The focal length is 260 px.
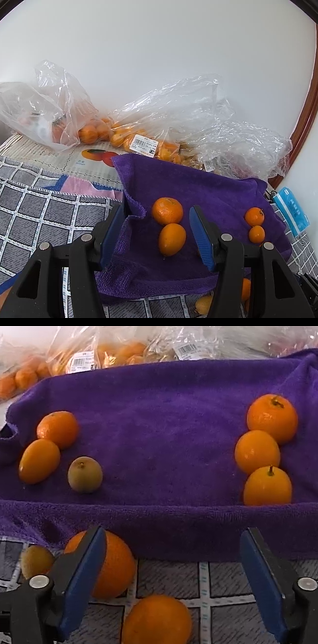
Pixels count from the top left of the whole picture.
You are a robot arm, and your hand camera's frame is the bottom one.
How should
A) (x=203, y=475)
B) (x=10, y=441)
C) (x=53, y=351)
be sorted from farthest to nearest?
(x=53, y=351) > (x=10, y=441) > (x=203, y=475)

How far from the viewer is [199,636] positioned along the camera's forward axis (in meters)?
0.120

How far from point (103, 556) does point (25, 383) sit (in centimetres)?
38.5

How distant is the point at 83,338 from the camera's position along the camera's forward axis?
33.4cm

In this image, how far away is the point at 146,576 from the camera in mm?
149

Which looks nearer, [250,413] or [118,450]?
[250,413]

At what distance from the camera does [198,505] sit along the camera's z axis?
0.569 ft

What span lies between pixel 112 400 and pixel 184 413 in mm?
89

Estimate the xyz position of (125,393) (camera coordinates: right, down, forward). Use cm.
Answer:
(-3.9, -10.3, 28.6)

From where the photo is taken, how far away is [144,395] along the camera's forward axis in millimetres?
283

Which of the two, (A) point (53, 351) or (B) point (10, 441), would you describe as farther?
(A) point (53, 351)

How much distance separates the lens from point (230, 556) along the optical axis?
0.142 m

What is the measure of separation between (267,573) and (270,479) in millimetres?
75

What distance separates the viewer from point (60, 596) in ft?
0.232

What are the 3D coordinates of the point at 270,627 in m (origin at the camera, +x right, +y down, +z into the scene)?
(0.034, 0.045, 0.068)

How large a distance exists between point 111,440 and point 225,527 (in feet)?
0.478

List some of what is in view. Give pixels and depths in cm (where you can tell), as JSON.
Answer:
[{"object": "bigger orange", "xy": [109, 564]}, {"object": "purple towel", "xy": [168, 413], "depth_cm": 25.4}, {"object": "small greenish fruit", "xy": [37, 561], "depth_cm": 14.4}]

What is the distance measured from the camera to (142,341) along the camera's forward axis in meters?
0.337
